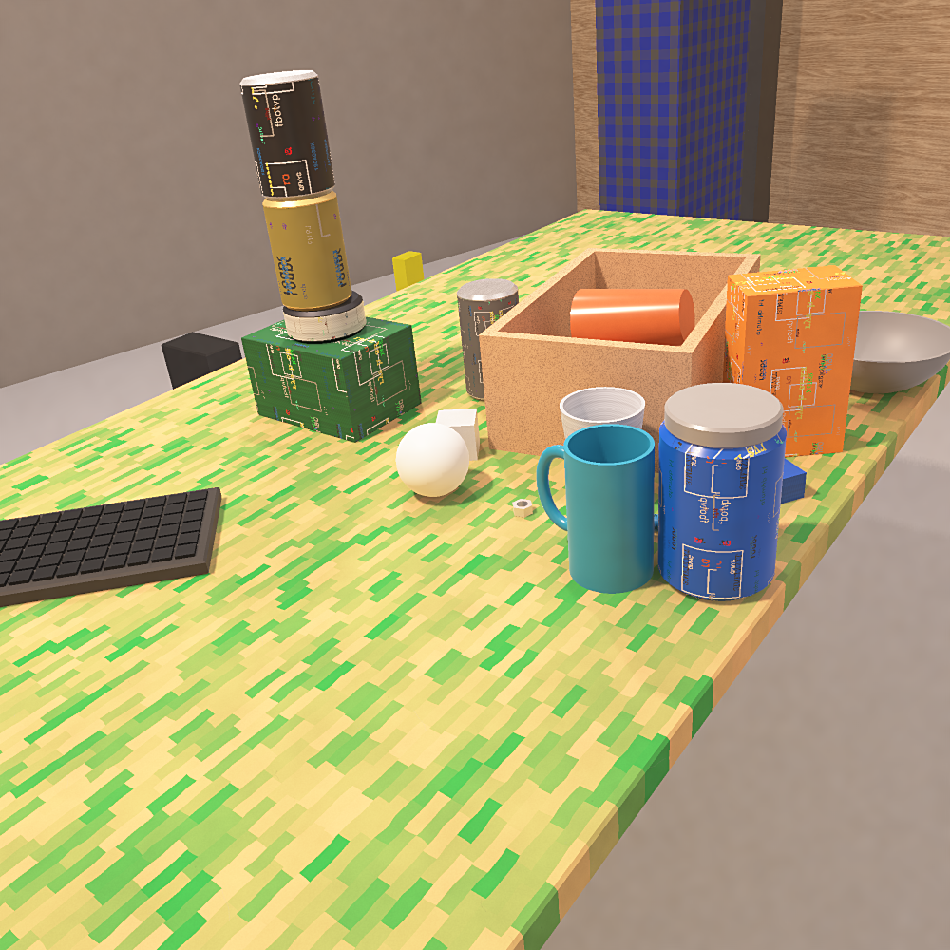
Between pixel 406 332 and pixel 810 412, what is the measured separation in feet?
1.369

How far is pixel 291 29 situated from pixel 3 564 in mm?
3596

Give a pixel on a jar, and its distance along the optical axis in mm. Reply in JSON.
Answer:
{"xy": [720, 489], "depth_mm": 607}

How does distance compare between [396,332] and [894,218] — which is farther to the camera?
[894,218]

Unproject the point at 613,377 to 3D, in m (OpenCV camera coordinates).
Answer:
(0.123, -0.087, 0.805)

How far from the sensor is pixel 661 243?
1504mm

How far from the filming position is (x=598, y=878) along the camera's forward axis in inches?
55.18

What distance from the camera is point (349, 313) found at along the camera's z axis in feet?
3.071

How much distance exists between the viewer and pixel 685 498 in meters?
0.624

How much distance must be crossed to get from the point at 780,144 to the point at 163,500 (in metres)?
3.794

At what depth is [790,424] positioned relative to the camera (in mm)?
818

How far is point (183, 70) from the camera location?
3.565m

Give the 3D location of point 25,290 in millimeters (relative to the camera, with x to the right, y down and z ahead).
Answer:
(-1731, -711, 3478)

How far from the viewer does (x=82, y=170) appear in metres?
3.460

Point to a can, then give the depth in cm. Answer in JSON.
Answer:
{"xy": [288, 135], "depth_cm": 84.8}

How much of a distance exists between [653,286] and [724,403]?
46.0cm

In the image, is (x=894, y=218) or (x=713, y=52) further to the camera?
(x=894, y=218)

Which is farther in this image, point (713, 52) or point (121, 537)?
point (713, 52)

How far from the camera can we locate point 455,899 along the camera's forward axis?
46.3cm
